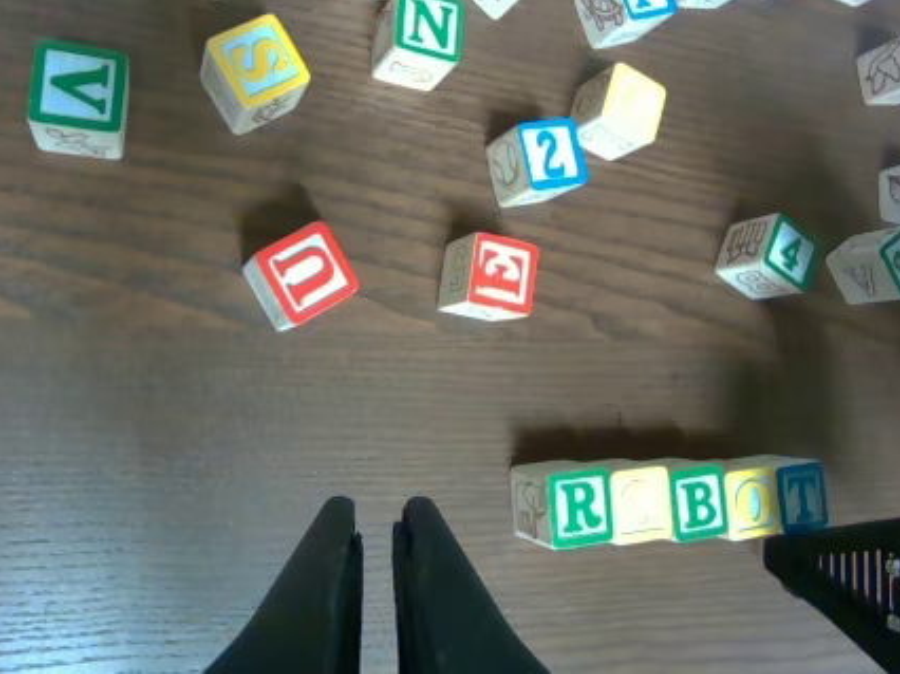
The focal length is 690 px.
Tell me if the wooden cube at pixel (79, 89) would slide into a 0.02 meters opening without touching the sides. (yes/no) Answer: No.
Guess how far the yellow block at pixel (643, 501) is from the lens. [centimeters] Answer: Close to 28.7 centimeters.
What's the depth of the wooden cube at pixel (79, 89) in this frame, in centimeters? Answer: I'd estimate 23.3 centimeters.
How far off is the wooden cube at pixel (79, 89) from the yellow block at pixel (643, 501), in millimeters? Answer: It's about 270 millimeters.
